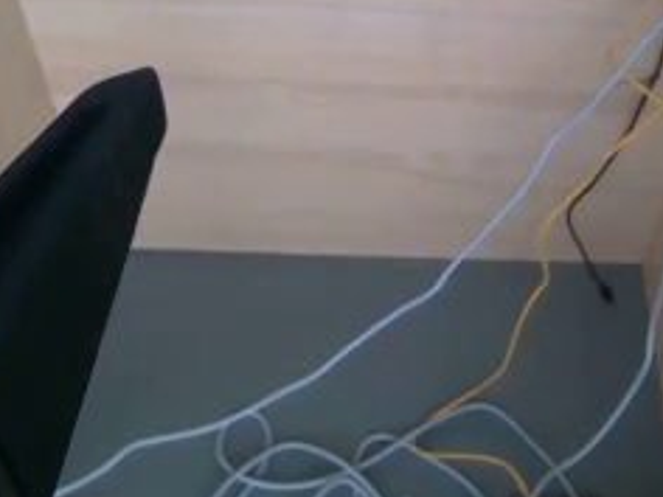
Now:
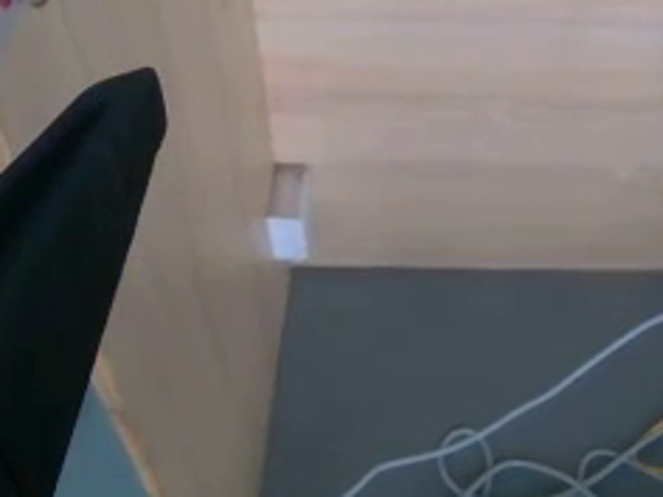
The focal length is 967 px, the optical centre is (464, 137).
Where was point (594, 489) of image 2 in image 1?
[365, 472]
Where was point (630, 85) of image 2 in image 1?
[402, 70]
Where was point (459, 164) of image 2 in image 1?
[250, 145]
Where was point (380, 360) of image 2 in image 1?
[178, 338]
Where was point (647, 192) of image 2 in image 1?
[444, 179]
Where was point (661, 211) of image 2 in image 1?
[462, 199]
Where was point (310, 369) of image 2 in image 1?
[107, 344]
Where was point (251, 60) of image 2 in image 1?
[7, 32]
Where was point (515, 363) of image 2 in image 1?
[311, 345]
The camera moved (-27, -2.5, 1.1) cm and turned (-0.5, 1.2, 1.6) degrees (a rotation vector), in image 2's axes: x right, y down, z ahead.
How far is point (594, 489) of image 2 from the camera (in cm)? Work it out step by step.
In image 1: (365, 472)
Lens distortion: small
With the camera's turn undone = (365, 472) rotated by (0.5, -1.2, -1.6) degrees = (354, 466)
Shift in x = 354 - 594 = -240 px
Pixels from centre = 354 - 464 = -110 px
Depth = (focal length · move right - pixels from centre · move ahead) / shift = (967 · (-27) - (-110) · 1.1) / (-240) = (-26109 - (-121)) / (-240) = -25988 / (-240) = 108.3 cm
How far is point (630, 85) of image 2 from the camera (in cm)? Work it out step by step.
In image 1: (402, 70)
Lens distortion: small
With the camera's turn undone = (402, 70) rotated by (0.5, -1.2, -1.6) degrees = (380, 63)
Shift in x = 380 - 630 = -250 px
Pixels from centre = 380 - 464 = -84 px
Depth = (focal length · move right - pixels from centre · move ahead) / shift = (967 · (-27) - (-84) · 1.1) / (-250) = (-26109 - (-92.4)) / (-250) = -26016.6 / (-250) = 104.1 cm
